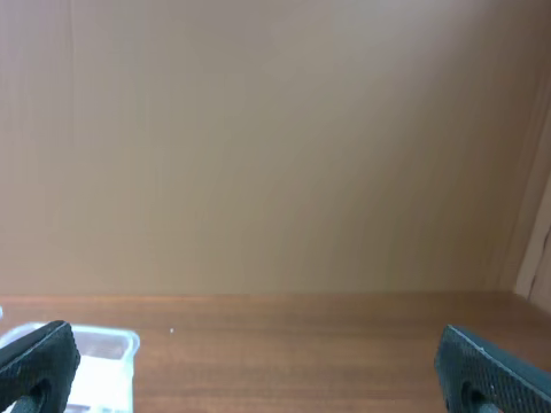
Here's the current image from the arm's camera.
1. Along the approach direction, how far must the gripper still advance to reach the container at [107, 345]?
Approx. 20.2cm.
2. For pointing straight at the container at [107, 345], is the needed shift up or down in the camera frame?
Down.
3. In the left-right direction, how far is the container at [107, 345] from the fingers?
14.8cm to the left.
